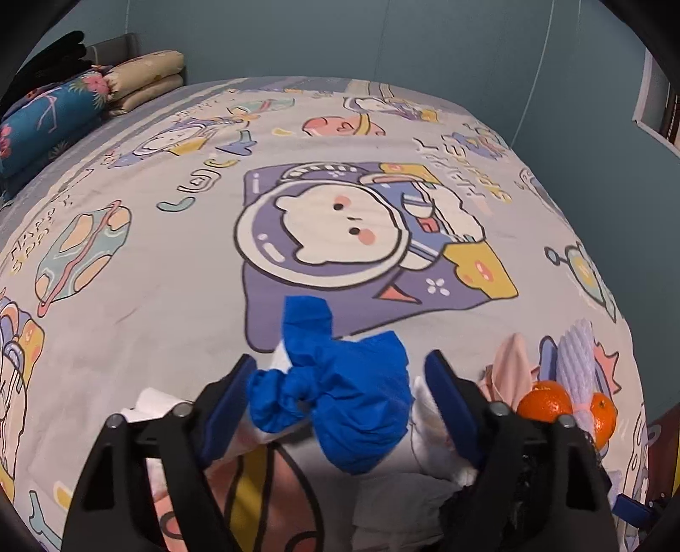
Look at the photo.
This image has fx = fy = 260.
**how far away is the spot at pixel (310, 179) from the camera in this shot
I need it in mm. Answer in a sentence.**
The picture puts the spot at pixel (310, 179) at a depth of 290 millimetres.

**Is the spot at pixel (459, 207) or the spot at pixel (426, 86) the nearer one? Answer in a sentence.**
Weighing the spot at pixel (459, 207) against the spot at pixel (426, 86) for camera distance, the nearer is the spot at pixel (459, 207).

**What distance separates the spot at pixel (221, 133) from the camera, in mm? Answer in a sentence.**
The range from the camera to the spot at pixel (221, 133) is 380 millimetres.

